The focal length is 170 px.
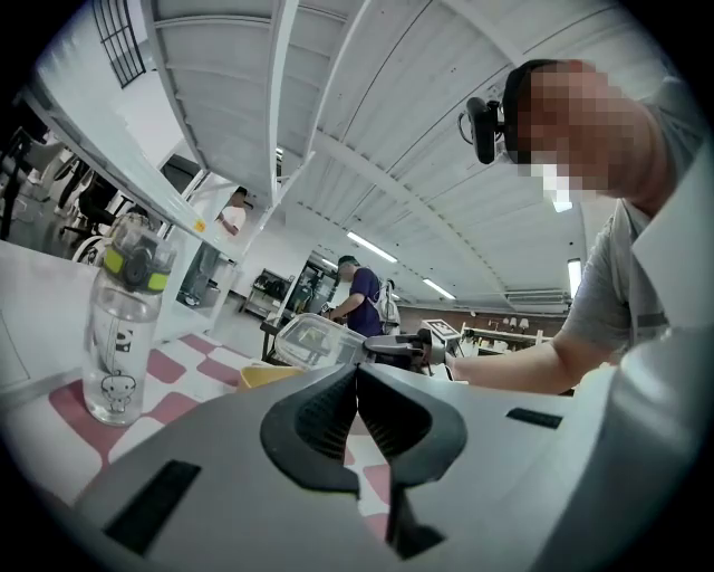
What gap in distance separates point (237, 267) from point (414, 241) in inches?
128.07

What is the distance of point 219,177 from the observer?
34.26 inches

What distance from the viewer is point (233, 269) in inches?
34.73

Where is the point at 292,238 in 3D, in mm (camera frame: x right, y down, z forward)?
(-1826, -1313, 4600)

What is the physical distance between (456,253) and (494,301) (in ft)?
7.04

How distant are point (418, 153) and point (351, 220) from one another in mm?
2107

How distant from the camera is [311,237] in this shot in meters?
4.78

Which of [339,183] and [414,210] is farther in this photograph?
[339,183]

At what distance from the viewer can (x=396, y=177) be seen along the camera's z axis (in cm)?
209.6

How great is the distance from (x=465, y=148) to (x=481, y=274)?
2.48 meters

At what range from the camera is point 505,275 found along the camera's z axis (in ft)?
9.65

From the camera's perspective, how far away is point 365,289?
1091mm

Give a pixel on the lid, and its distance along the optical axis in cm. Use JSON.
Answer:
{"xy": [317, 342], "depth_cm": 27.6}

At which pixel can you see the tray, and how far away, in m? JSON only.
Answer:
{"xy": [262, 378], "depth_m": 0.260}

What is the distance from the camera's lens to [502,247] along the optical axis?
7.671 feet

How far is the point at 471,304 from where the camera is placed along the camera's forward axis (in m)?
4.37

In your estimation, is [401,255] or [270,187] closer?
[270,187]

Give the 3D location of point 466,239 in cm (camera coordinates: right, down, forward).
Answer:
(194.2, -78.5, 262.0)

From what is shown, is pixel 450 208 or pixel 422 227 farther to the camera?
pixel 422 227
